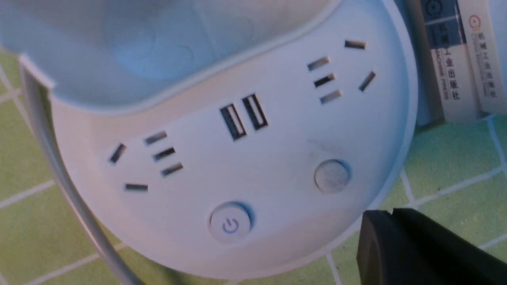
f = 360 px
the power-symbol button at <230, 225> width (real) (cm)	1.6
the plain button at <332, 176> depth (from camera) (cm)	13.9
